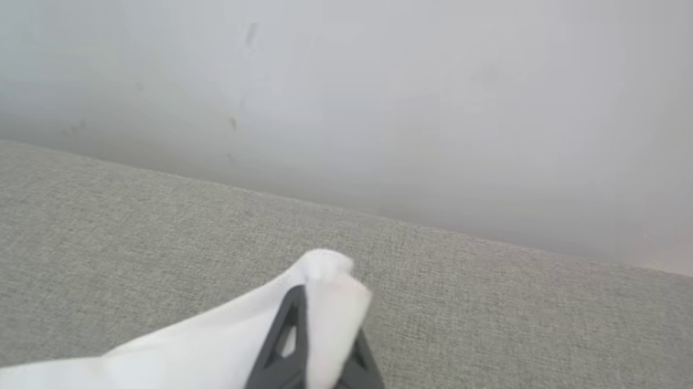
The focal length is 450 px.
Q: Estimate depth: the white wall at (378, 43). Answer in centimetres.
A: Approx. 33.2 cm
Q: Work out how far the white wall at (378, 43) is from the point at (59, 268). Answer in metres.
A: Approx. 0.249 m
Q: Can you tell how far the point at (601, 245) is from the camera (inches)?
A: Approx. 16.6 in
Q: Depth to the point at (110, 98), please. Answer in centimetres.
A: Approx. 43.1 cm
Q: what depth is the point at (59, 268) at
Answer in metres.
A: Approx. 0.215 m
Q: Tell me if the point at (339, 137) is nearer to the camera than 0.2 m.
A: No
